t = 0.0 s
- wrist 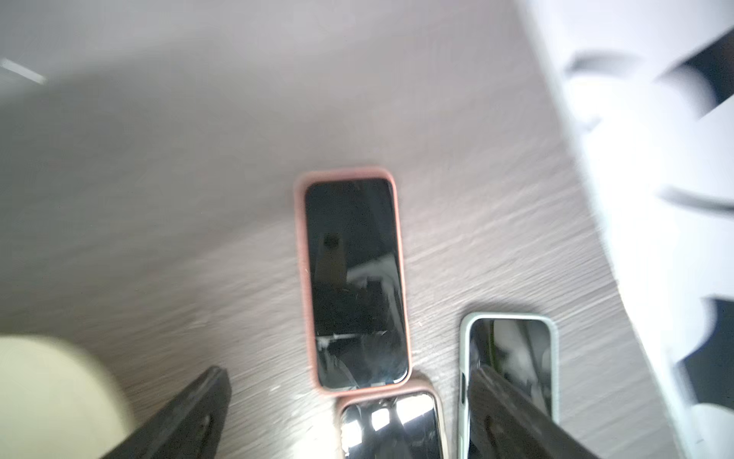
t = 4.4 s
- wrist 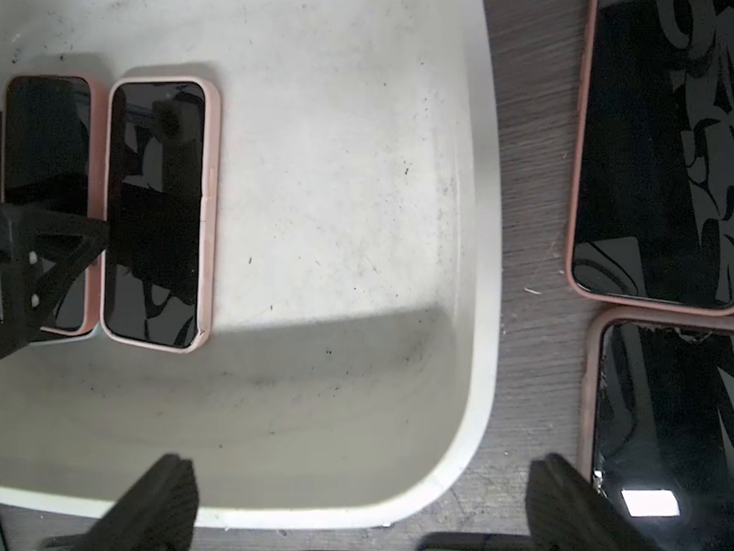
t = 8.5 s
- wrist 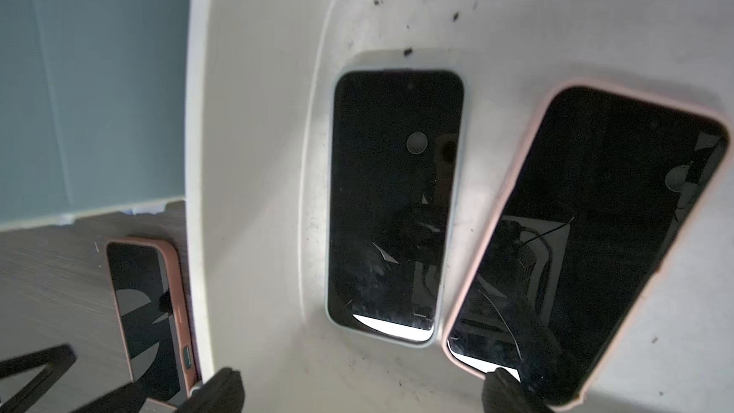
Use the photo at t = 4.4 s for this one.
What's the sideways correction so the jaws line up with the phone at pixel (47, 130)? 8.4 in left or so.
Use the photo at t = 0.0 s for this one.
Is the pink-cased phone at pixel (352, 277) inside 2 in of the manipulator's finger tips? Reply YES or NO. NO
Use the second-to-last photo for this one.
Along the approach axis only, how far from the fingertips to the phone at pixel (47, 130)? Looks like 8.5 in.
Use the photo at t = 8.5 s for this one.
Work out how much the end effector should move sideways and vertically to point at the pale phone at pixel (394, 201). The offset is 0.4 in right and 0.9 in up.
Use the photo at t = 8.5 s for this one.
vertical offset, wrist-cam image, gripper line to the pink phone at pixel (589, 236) It's 0.8 in up.
